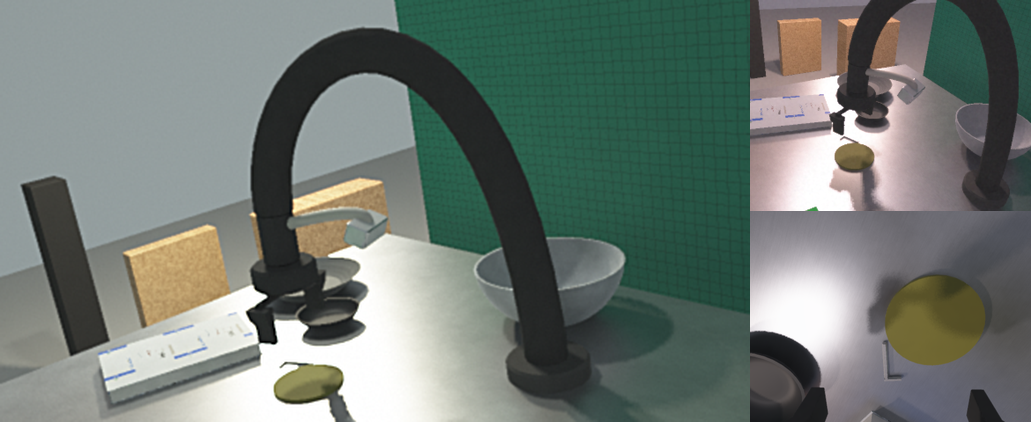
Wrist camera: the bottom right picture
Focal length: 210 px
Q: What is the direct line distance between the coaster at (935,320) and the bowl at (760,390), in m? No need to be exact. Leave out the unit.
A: 0.18
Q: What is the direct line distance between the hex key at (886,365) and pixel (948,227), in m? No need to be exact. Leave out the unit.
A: 0.13
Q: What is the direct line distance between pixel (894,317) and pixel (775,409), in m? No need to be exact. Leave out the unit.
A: 0.16
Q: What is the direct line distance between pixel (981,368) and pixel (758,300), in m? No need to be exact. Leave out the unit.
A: 0.21
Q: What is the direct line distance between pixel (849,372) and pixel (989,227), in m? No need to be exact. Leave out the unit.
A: 0.17
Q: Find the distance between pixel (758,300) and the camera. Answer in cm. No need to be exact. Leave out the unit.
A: 18
